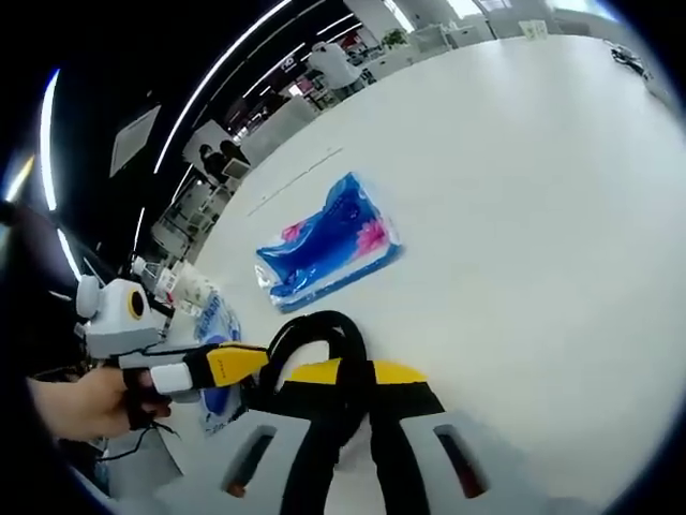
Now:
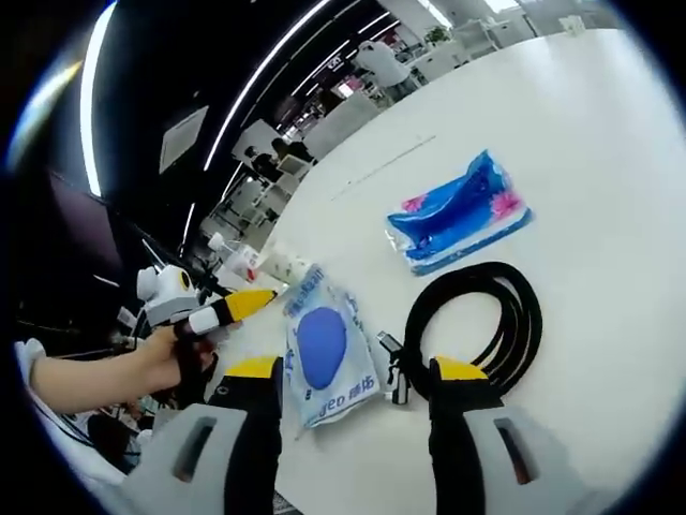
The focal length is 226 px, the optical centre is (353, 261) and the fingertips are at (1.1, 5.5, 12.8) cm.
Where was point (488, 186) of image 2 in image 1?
[359, 212]
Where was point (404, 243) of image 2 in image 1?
[270, 279]
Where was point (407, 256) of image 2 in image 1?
[271, 294]
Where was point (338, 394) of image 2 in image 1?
[222, 420]
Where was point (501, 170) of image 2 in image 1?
[364, 196]
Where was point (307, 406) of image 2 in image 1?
[206, 425]
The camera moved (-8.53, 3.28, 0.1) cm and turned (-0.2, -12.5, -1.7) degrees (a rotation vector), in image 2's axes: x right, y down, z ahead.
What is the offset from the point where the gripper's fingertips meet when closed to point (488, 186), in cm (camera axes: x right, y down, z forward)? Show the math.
In image 1: (359, 212)
Lens distortion: too large to triangulate
Estimated depth ≈ 18.1 cm
Right of the camera ≈ 13.0 cm
Down from the camera ≈ -7.2 cm
From the fingertips = (right, down, depth) − fingertips = (13.0, -7.2, 18.1) − (1.1, 5.5, 12.8) = (11.9, -12.7, 5.3) cm
If I closed now, would that point be between the fingertips? no
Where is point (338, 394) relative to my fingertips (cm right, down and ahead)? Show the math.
In image 1: (222, 420)
Lens distortion: too large to triangulate
Estimated depth ≈ 17.8 cm
Right of the camera ≈ -1.4 cm
Down from the camera ≈ 12.0 cm
From the fingertips = (right, down, depth) − fingertips = (-1.4, 12.0, 17.8) − (1.1, 5.5, 12.8) = (-2.5, 6.5, 5.0) cm
If I closed now, would that point be between the fingertips? no
